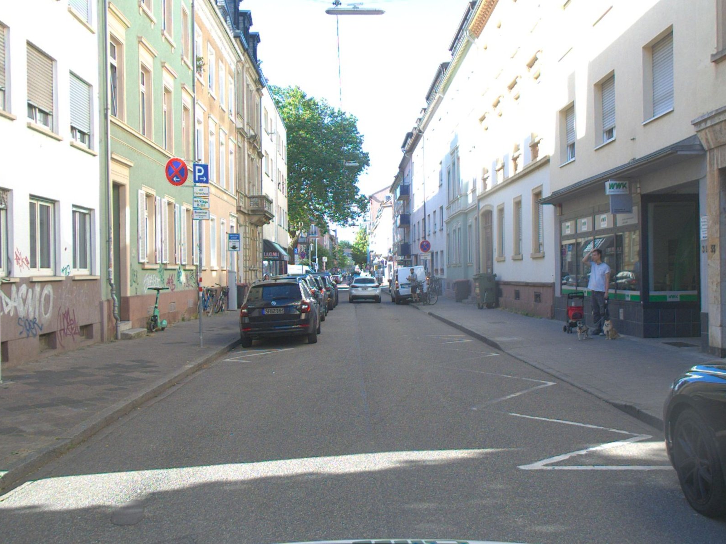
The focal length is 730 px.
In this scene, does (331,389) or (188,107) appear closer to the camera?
(331,389)

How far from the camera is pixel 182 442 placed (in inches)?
286

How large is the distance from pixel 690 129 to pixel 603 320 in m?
4.86

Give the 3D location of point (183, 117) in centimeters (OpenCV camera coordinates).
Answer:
(-612, -505, 2507)

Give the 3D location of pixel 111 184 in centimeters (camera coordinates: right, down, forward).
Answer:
(-593, -197, 1735)

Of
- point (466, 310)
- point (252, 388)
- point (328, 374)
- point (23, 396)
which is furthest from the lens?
point (466, 310)

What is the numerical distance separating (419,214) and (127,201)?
4447cm

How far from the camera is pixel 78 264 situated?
15.7 m

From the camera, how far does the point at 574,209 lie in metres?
19.6

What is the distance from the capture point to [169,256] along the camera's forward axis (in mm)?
23527

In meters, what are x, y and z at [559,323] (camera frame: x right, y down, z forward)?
(5.44, 1.35, 20.18)

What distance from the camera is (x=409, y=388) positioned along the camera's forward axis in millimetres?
10066

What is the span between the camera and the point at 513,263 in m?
26.8

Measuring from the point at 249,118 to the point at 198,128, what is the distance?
40.7 ft

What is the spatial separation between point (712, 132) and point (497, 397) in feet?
19.1

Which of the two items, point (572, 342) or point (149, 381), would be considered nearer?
point (149, 381)

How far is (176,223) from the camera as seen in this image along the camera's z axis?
23.7 meters

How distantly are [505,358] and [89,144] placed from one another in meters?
10.2

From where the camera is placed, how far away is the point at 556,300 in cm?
2143

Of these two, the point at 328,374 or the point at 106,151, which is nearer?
the point at 328,374

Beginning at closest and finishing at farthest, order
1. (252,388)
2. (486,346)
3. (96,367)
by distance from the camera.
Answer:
1. (252,388)
2. (96,367)
3. (486,346)

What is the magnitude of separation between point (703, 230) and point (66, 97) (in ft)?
40.3

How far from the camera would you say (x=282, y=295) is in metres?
16.1
